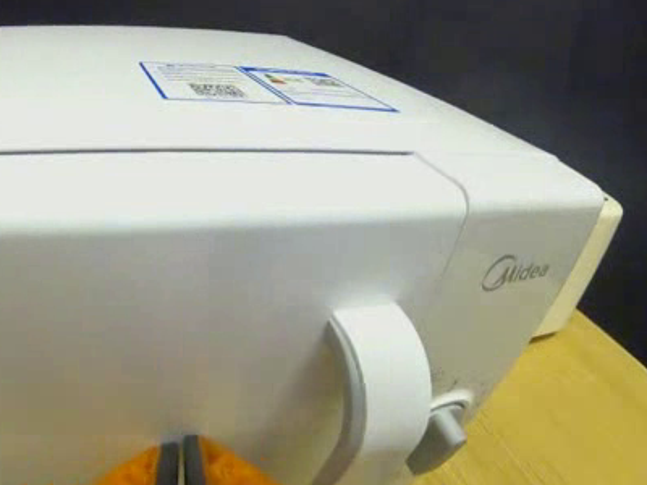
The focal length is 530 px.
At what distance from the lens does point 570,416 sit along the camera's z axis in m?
0.392

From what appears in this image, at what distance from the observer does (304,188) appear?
0.343 ft

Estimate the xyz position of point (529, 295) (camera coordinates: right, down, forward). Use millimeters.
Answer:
(69, 19, 159)

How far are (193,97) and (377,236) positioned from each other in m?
0.073

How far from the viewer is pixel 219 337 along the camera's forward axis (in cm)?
10.7

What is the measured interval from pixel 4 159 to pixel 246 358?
73 mm

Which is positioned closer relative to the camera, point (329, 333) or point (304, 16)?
point (329, 333)

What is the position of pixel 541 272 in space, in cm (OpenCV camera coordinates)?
(7.0, 1.1, 15.4)

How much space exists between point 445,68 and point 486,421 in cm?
56.4

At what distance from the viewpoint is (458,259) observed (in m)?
0.129

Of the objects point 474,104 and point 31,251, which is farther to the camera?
point 474,104

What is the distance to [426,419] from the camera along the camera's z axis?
0.387 feet

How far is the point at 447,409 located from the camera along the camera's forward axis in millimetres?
175

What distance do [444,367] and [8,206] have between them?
0.137 meters

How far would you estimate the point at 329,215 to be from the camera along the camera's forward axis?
103 mm

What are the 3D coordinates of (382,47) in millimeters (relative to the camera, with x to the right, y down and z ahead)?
(95, -293, 659)

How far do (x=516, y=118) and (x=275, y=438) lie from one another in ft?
2.391

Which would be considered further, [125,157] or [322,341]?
[322,341]

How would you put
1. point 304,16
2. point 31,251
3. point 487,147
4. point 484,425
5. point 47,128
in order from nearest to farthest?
point 31,251
point 47,128
point 487,147
point 484,425
point 304,16

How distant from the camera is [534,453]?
348 millimetres

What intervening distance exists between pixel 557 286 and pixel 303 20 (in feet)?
1.774

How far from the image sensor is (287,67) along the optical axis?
0.715 feet

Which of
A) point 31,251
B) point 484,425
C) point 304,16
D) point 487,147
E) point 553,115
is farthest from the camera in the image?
point 553,115
